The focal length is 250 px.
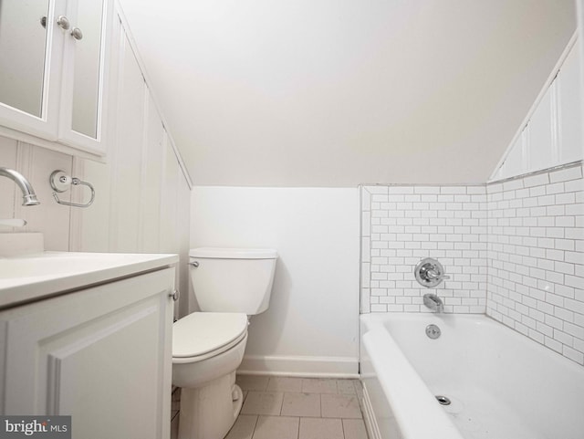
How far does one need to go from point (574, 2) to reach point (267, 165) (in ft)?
4.71

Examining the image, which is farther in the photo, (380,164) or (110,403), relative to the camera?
(380,164)

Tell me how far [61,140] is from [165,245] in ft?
2.51

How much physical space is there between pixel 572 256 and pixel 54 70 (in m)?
1.95

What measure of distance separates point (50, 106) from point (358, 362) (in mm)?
1893

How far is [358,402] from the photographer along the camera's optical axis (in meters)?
1.36

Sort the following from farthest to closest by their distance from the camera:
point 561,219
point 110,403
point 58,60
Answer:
point 561,219, point 58,60, point 110,403

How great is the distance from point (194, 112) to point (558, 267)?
1863mm

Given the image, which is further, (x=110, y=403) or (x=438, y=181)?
(x=438, y=181)

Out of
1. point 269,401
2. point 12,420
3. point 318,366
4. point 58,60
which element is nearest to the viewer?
point 12,420

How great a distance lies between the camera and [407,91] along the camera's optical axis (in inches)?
48.4

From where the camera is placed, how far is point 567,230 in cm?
105

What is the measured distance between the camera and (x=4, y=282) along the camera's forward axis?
35cm

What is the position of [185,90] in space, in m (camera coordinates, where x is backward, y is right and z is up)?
(-1.29, -0.54, 0.66)

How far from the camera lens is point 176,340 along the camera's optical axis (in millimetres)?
1034

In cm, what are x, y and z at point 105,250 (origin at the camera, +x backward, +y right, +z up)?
(-101, -75, -13)

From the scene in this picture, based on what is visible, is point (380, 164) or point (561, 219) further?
point (380, 164)

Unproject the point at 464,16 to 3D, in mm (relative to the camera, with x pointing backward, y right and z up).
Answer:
(-1023, 703, 824)

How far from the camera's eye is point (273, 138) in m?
1.44

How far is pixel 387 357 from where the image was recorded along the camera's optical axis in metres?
0.96

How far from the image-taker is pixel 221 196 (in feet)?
5.50

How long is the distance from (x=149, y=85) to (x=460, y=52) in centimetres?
147

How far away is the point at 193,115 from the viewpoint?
4.50 feet
